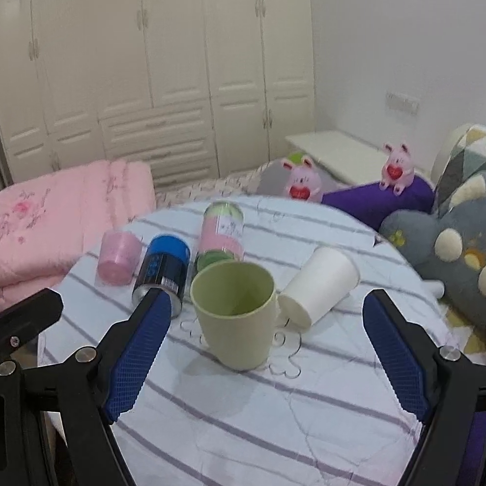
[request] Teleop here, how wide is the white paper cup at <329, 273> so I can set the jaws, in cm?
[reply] 5.9 centimeters
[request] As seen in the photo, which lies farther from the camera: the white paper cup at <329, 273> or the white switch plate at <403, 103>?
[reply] the white switch plate
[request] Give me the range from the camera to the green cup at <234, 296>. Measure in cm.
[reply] 31.7 centimeters
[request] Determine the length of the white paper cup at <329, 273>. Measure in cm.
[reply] 10.0 centimeters
